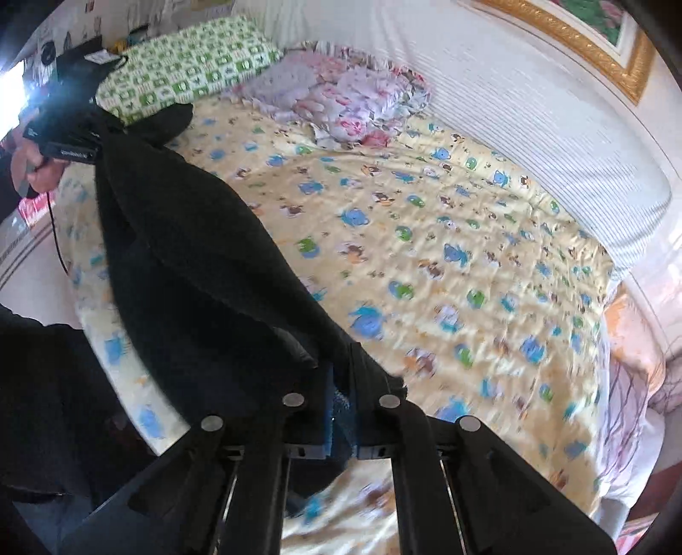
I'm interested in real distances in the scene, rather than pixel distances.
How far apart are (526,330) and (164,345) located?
0.36 metres

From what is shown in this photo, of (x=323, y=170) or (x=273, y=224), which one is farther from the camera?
(x=323, y=170)

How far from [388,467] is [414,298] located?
0.513ft

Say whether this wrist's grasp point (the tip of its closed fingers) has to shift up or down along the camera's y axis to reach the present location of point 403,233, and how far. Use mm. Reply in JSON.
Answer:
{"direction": "up", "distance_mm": 93}

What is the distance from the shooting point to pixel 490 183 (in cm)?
42.0

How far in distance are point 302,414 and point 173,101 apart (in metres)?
0.73

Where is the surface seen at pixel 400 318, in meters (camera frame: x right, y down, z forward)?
(0.056, 0.033, 0.232)

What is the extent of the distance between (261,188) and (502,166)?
0.46m

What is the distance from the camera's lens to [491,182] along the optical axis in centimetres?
42.4

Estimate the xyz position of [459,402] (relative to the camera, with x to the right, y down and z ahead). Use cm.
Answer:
(10.2, 10.2, 18.8)

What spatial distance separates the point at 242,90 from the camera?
46.9 cm

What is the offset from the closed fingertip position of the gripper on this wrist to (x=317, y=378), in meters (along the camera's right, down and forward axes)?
(-0.009, -0.002, -0.041)

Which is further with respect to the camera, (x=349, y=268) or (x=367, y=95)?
(x=367, y=95)

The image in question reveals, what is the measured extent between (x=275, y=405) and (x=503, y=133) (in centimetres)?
60.3

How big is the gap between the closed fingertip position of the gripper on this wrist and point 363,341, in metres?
0.09

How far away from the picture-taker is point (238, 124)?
0.42 m

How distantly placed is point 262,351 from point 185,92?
26.47 inches

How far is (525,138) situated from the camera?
0.38 metres

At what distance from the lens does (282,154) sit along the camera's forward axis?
0.39 m

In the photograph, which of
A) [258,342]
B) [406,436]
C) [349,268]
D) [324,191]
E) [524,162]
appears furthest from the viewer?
[524,162]

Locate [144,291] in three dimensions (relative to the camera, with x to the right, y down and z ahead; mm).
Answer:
(-175, 9, 188)

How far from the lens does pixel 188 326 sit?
177mm

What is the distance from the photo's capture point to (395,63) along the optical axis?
1.409 feet

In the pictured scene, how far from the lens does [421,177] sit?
1.225ft

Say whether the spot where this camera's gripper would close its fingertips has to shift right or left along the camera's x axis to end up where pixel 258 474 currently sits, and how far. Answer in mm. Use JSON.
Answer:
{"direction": "left", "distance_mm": 19}

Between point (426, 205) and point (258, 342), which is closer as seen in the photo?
point (258, 342)

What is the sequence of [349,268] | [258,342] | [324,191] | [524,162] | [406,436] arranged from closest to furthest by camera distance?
[406,436], [258,342], [349,268], [324,191], [524,162]
